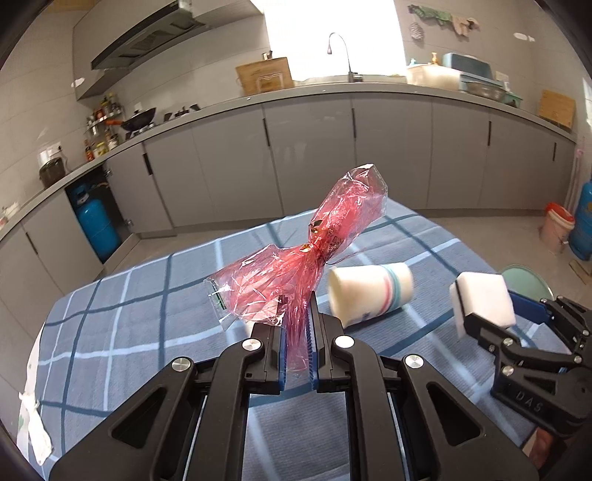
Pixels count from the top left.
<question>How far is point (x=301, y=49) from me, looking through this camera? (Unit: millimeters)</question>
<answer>1145 mm</answer>
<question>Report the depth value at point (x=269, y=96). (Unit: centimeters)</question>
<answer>92.1 cm</answer>
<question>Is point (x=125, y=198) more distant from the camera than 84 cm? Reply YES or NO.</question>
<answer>YES</answer>
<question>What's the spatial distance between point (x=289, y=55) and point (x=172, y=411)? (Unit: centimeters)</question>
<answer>175.9 cm</answer>
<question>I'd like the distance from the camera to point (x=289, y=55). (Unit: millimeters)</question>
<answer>1186 mm</answer>
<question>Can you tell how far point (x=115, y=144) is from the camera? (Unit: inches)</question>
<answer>50.1 in</answer>
